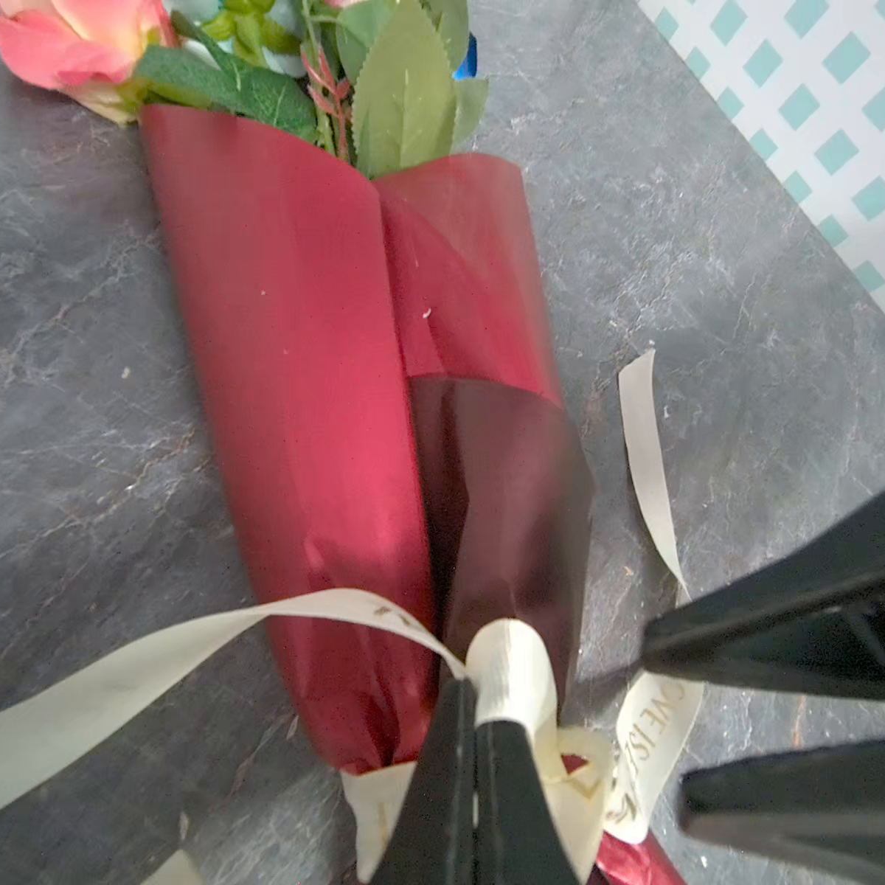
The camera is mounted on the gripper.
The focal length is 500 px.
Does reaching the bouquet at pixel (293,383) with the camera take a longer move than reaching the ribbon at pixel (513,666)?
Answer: yes
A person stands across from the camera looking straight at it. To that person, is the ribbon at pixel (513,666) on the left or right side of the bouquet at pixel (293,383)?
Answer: left
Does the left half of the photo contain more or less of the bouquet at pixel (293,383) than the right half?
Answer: more
